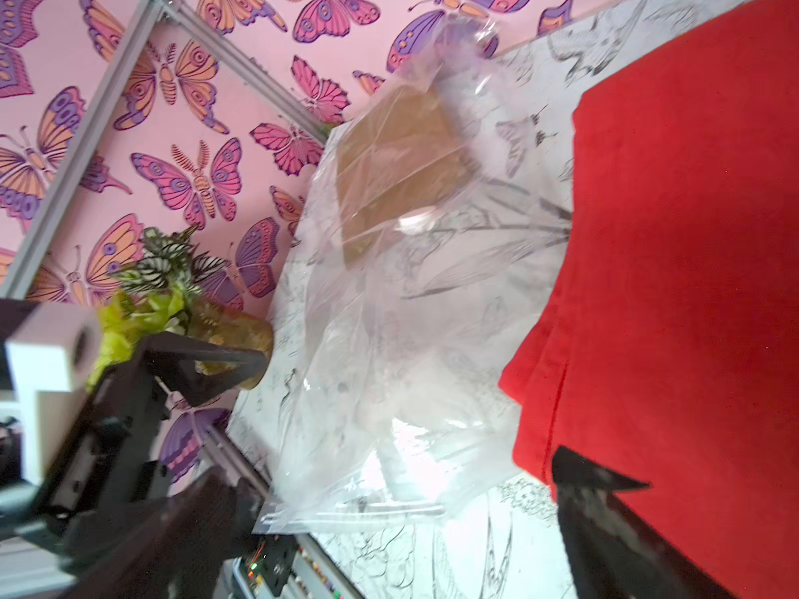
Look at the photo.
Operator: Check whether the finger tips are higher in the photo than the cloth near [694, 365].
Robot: no
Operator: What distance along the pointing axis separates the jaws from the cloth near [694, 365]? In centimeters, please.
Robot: approx. 6.7 cm
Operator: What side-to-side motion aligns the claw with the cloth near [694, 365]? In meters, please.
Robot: 0.142 m to the right
